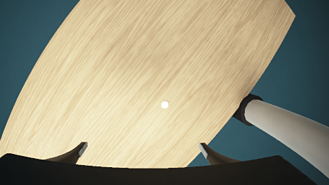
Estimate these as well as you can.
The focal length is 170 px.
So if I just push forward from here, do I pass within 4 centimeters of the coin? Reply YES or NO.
NO.
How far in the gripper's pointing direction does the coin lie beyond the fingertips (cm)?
About 29.8 centimeters.
